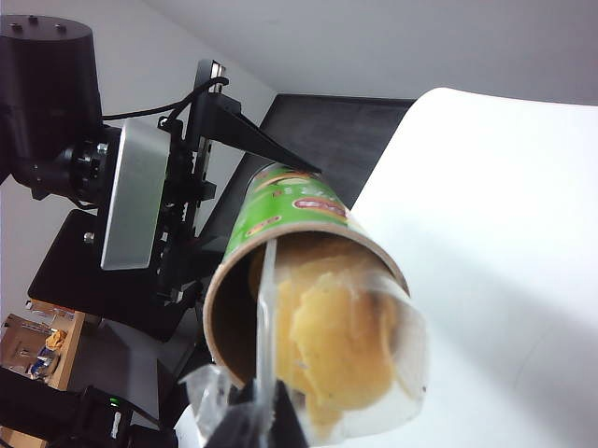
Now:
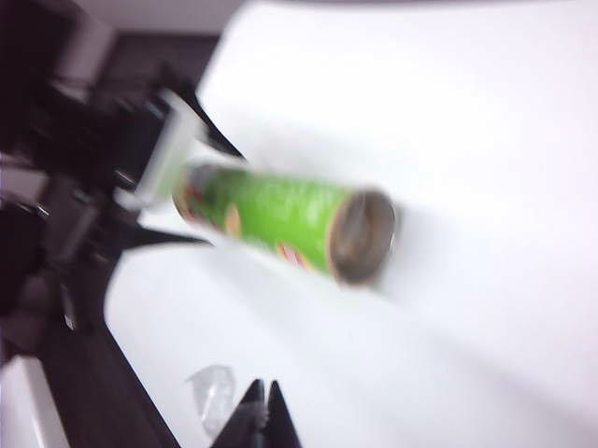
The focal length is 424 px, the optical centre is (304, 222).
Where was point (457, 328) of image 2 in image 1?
out of view
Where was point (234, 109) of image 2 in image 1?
[405, 188]
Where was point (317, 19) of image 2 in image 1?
[500, 110]
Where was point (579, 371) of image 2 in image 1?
out of view
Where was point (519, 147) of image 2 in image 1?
out of view
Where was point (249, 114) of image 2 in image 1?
[420, 194]
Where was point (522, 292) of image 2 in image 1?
out of view
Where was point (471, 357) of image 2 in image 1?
out of view
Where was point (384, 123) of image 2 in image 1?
[581, 226]
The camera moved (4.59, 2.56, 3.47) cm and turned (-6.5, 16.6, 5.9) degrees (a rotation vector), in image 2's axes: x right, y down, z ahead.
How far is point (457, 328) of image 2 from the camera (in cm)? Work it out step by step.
Match in image 1: out of view, so can't triangulate
Estimated depth ≈ 25.6 cm
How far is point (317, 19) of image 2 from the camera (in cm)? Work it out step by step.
Match in image 1: (500, 110)
Lens distortion: small
Without the rotation = (500, 110) rotated by (6.5, -16.6, -5.9) degrees = (356, 55)
Parallax in x = 356 - 317 = 39 px
Pixels from centre = 356 - 304 = 52 px
Depth = (focal length × move right - pixels from centre × move ahead) / parallax = (424 × 4.59 - 52 × 3.47) / 39 = (1946.16 - 180.44) / 39 = 1765.72 / 39 = 45.3 cm
